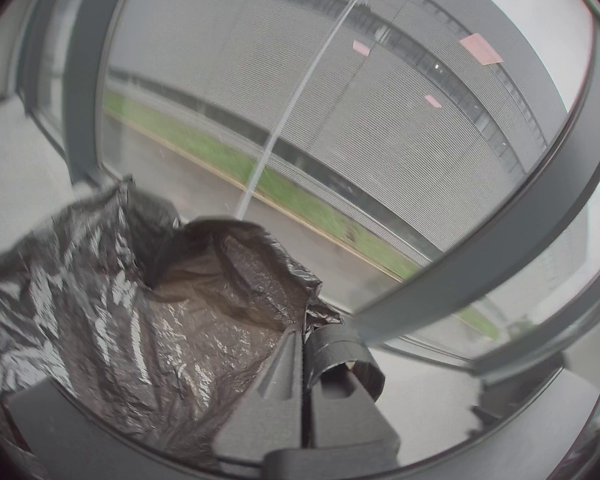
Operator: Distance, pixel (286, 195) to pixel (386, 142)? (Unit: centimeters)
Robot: 28.5 cm.
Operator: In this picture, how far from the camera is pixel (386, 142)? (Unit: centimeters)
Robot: 35.8 cm.
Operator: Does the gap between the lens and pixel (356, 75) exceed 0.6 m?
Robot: No.
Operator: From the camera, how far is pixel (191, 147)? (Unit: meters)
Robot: 0.457 m.
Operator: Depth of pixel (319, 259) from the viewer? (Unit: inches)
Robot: 24.5 in.
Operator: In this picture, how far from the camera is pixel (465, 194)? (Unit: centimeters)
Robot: 37.6 cm.
